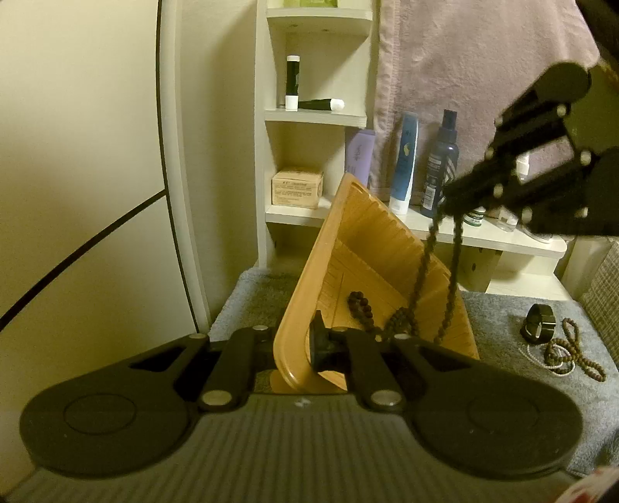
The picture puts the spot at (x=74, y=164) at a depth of 23 cm.
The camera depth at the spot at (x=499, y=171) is 15 cm.
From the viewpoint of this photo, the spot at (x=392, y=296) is 35 cm away.
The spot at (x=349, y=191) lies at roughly 31 cm from the camera.
